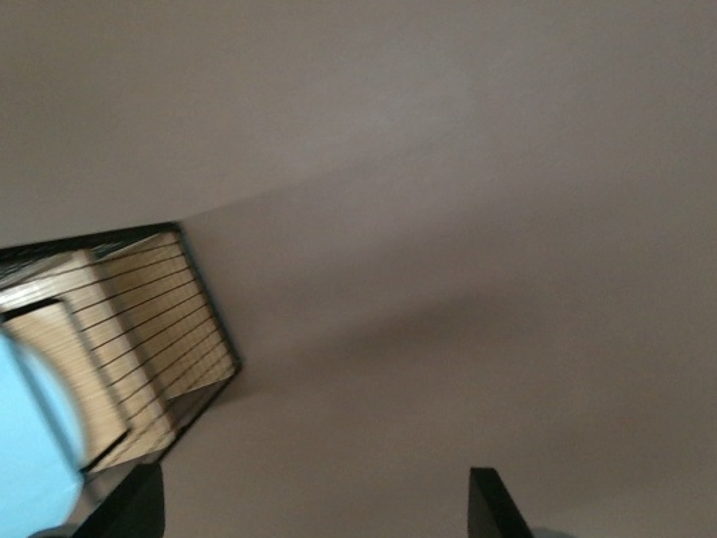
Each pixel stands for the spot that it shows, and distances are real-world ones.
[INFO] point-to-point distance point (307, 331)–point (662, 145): 36 cm
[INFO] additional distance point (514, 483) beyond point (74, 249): 18 cm
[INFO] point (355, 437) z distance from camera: 53 cm
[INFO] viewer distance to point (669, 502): 51 cm
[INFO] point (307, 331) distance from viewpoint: 52 cm
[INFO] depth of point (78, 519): 49 cm
